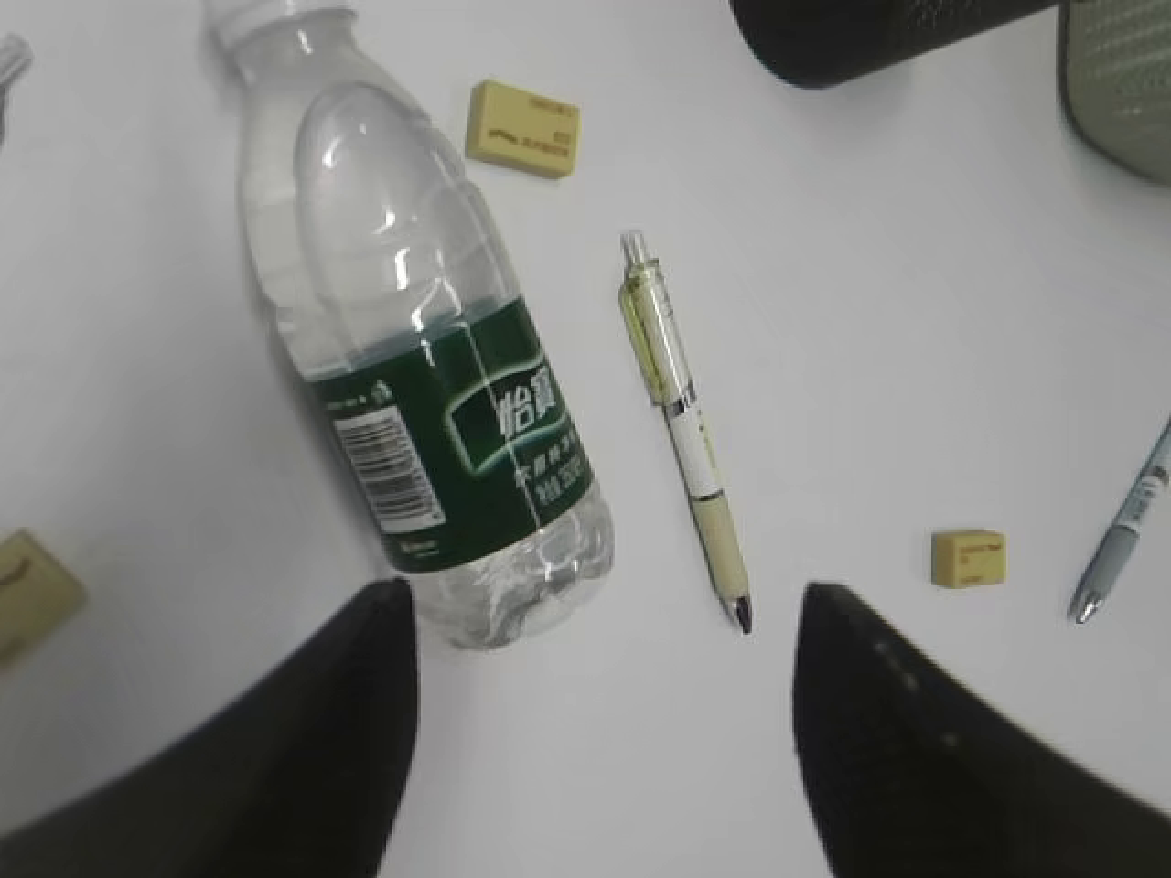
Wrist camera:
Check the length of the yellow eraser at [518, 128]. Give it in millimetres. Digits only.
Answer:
33
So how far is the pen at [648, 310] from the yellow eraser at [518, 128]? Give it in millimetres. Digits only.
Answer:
70
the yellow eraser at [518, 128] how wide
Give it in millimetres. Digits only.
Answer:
21
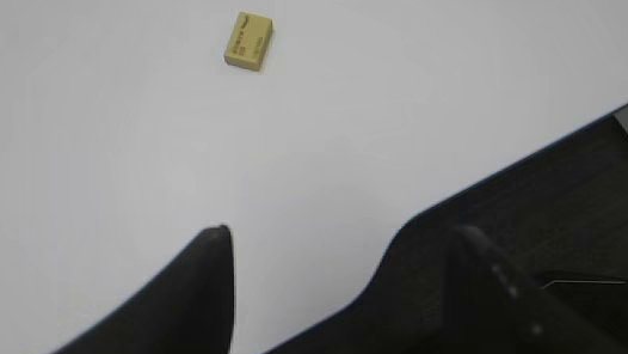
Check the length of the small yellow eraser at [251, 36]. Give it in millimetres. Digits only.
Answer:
33
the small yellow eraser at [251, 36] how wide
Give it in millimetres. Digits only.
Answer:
22
